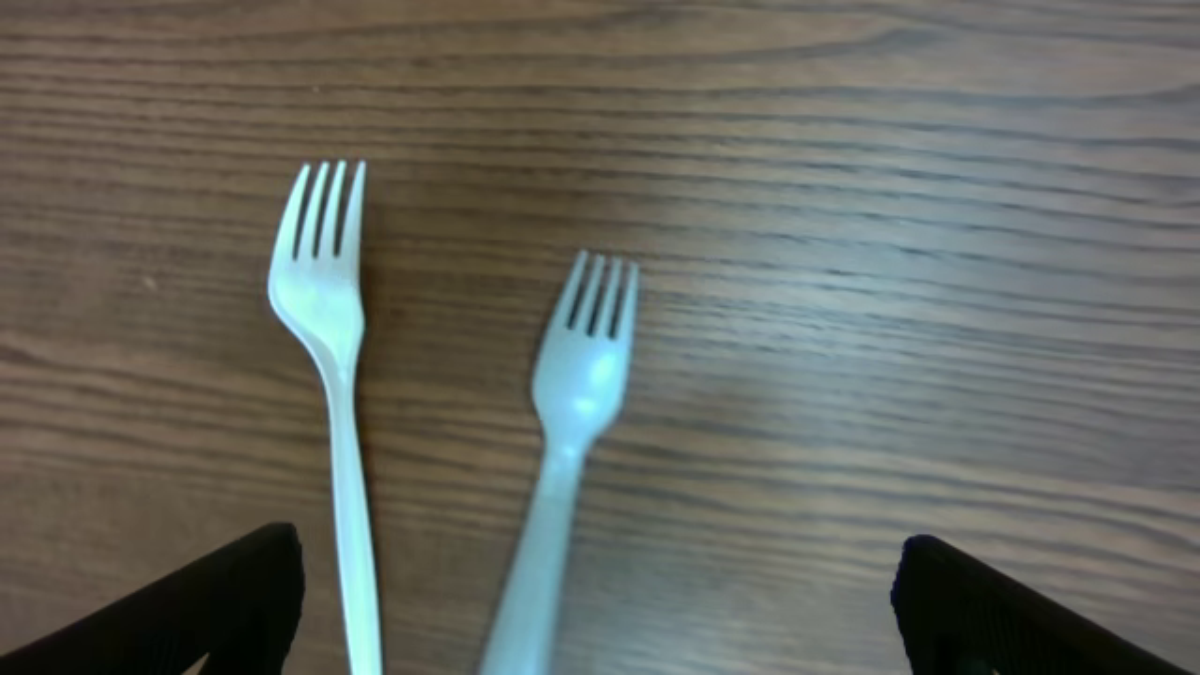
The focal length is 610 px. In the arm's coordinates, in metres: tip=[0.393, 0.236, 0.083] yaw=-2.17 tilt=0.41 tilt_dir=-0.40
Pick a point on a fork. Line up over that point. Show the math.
Fork: pixel (582, 372)
Where the gripper would land: (624, 435)
Gap right in the image ≈ -0.011 m
Gap up in the image ≈ 0.020 m
Image right, in the arm's axes = (cos(yaw), sin(yaw)) = (cos(-2.17), sin(-2.17)) = (-0.564, -0.826)
Image up, in the arm's axes = (-sin(yaw), cos(yaw)) = (0.826, -0.564)
Move = gap right × image right + gap up × image up = -0.011 × (-0.564, -0.826) + 0.020 × (0.826, -0.564) = (0.023, -0.002) m
New position = tip + move = (0.393, 0.236) + (0.023, -0.002) = (0.416, 0.234) m
Length of the move = √(0.023² + (-0.002)²) = 0.023 m
Lined up before the move (within 0.02 m)? 0.023 ≥ 0.02, so no
